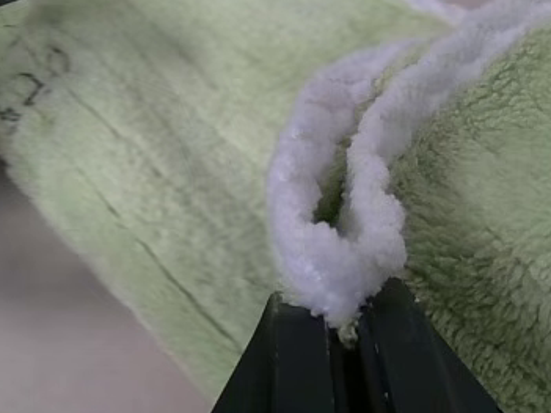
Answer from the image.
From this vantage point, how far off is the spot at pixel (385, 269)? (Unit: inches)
3.2 inches
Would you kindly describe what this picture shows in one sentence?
A close-up shows dark gripper fingers at a fluffy white edge of soft, pale green cloth, with some dark marks on the cloth at the left.
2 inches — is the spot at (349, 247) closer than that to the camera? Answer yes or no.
no
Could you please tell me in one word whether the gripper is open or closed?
Closed
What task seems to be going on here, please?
The soft cloth seems to be being handled by its edge, perhaps to fold or move it.
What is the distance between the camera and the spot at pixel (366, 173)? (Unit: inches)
3.6 inches
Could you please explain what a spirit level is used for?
A spirit level is used to check whether a surface is perfectly horizontal or vertical.
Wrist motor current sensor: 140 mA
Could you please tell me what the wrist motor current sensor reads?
It reads 140 mA.
